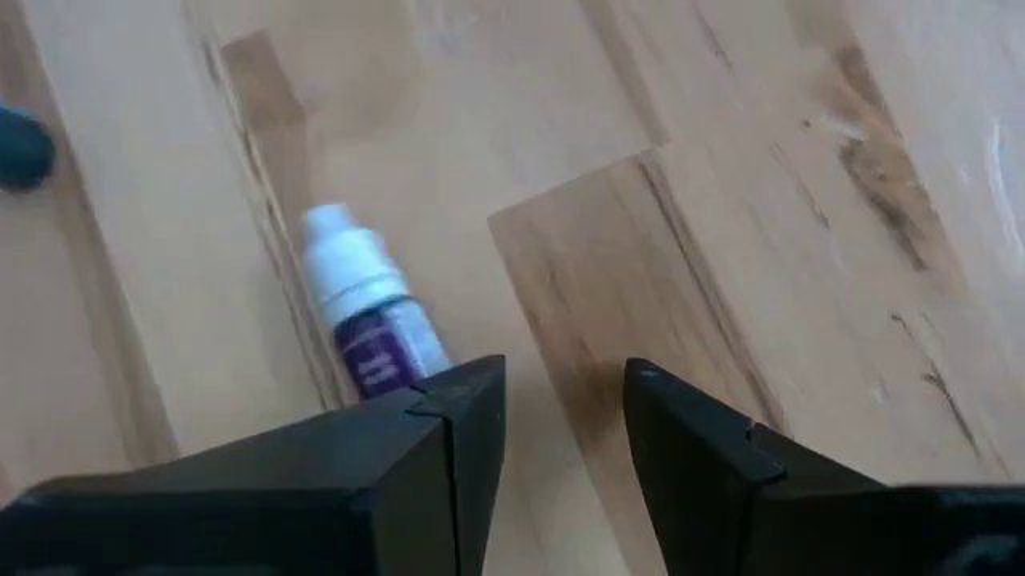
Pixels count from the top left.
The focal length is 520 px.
breadth of the white cap at pixel column 354, row 274 (m) = 0.017
viewer distance to the white cap at pixel column 354, row 274 (m) = 0.107
3D dist the white cap at pixel column 354, row 274 to the bottle at pixel column 389, row 346 (m) = 0.017
estimated depth of the bottle at pixel column 389, row 346 (m) = 0.104
